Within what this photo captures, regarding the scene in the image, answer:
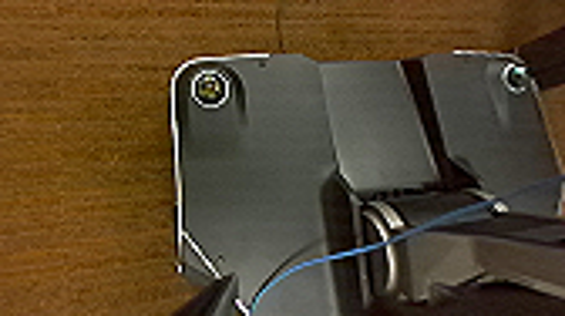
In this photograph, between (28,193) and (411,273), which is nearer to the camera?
(411,273)

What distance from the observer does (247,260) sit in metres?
0.405

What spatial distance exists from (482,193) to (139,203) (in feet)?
2.058

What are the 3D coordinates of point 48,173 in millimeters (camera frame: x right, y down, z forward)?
(-478, 31, 624)

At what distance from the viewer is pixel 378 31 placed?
31.52 inches

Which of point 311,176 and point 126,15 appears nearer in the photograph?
point 311,176

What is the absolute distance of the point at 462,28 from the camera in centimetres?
82.6

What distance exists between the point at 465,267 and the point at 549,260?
0.068 m

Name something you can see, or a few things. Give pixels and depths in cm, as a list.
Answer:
- brown wood floor [85, 169]: 64.1 cm

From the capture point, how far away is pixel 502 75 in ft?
1.790

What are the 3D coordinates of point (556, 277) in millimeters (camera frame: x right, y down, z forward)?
(185, 80, 205)

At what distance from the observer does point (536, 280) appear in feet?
0.688

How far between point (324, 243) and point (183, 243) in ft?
0.620

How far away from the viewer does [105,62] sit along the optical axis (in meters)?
0.660

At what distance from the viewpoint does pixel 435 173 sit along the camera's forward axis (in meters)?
0.516

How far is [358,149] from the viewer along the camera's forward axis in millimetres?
496

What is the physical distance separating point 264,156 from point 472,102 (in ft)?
1.246

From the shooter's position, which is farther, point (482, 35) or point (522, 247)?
point (482, 35)
